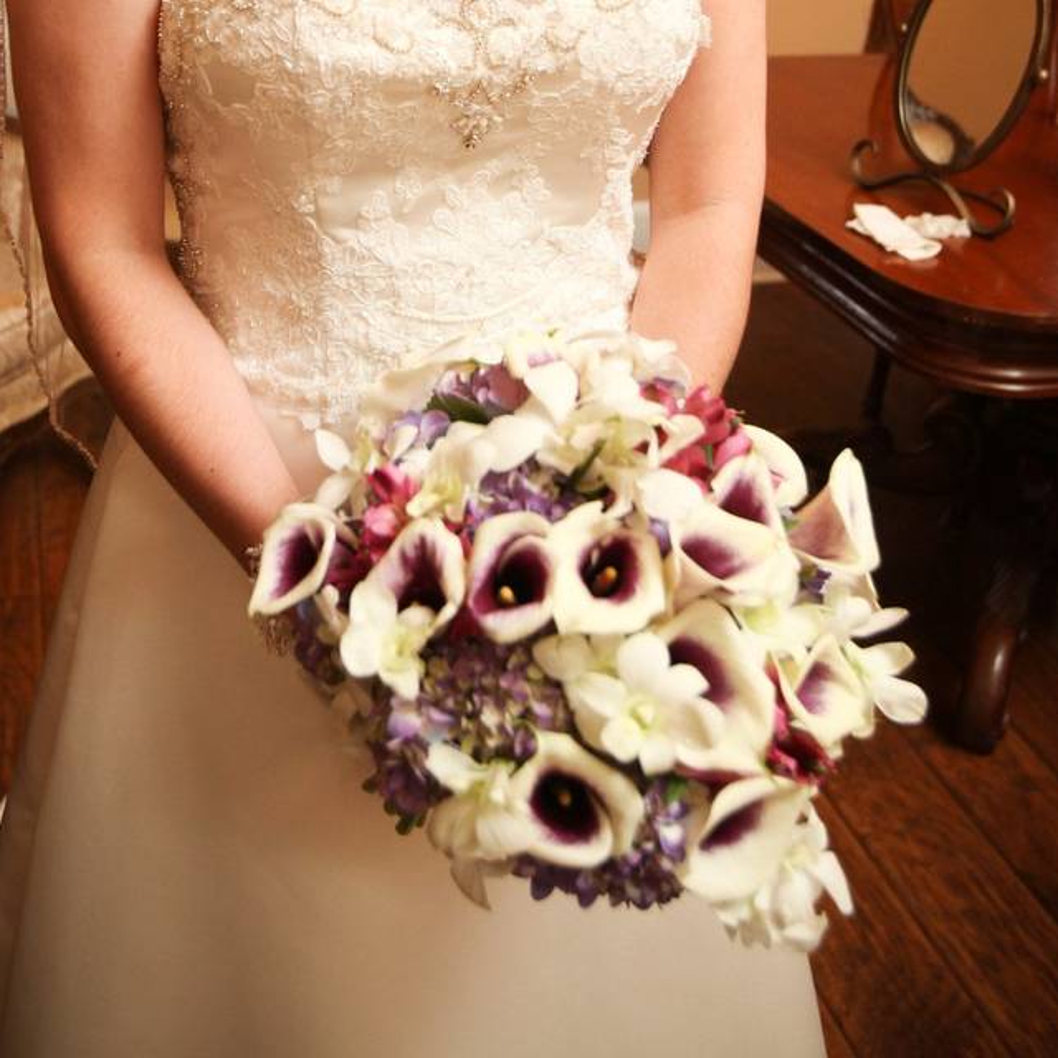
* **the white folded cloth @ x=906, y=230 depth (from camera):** 8 ft
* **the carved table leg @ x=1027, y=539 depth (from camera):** 9 ft
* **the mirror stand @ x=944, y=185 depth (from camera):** 8 ft
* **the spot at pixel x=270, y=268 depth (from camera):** 6 ft
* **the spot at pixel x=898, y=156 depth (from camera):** 9 ft
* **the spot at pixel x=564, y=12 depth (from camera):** 6 ft
